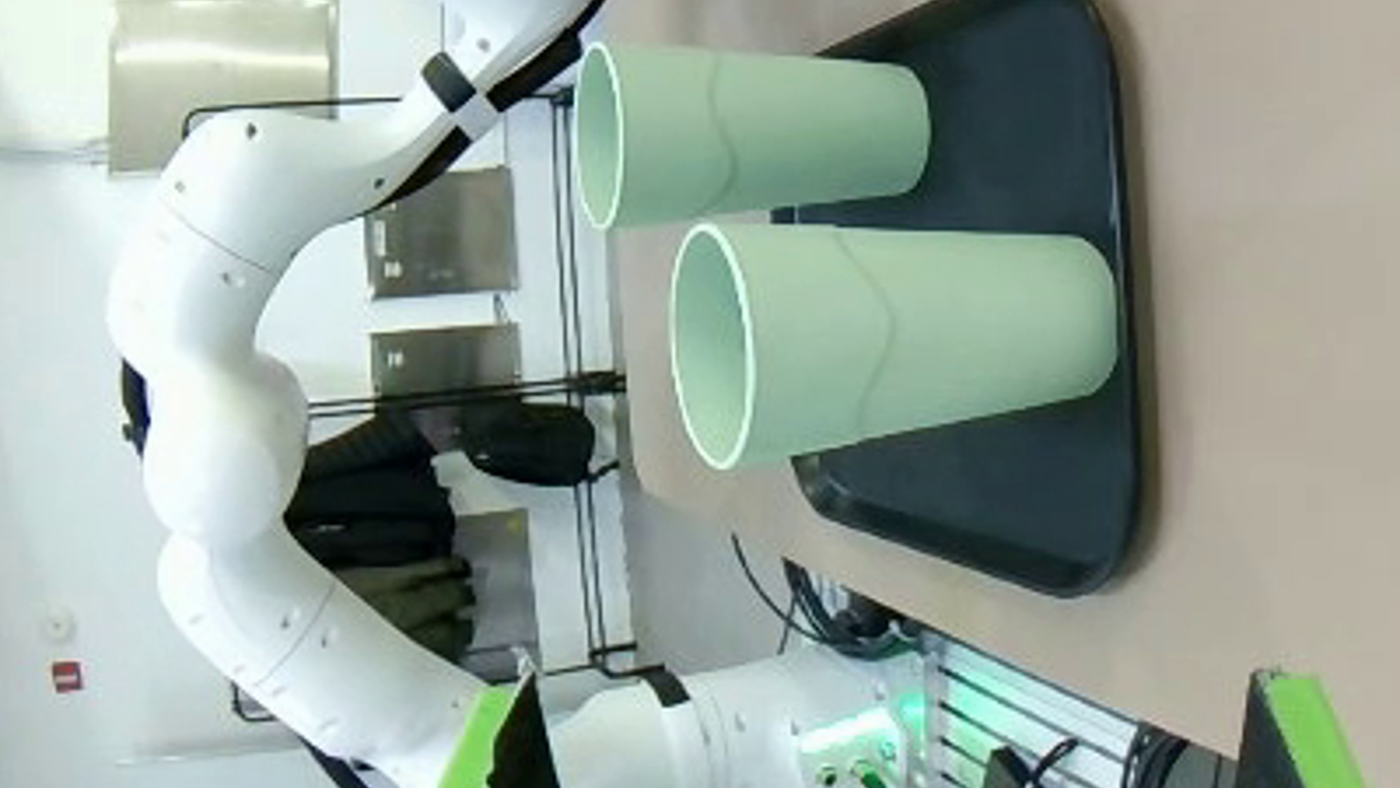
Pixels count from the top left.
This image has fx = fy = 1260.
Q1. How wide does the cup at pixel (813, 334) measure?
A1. 0.071m

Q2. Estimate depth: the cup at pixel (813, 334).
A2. 0.416m

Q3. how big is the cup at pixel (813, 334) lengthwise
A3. 0.171m

